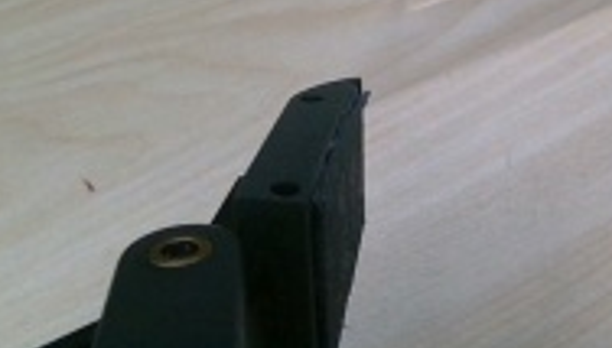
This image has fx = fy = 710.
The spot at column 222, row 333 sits 6.5 centimetres from the camera.
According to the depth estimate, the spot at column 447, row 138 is 16.2 centimetres from the camera.
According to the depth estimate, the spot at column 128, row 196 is 16.4 centimetres from the camera.
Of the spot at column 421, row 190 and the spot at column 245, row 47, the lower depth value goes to the spot at column 421, row 190.
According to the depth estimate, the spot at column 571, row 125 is 16.0 centimetres from the camera.
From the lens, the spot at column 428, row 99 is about 16.8 centimetres away.
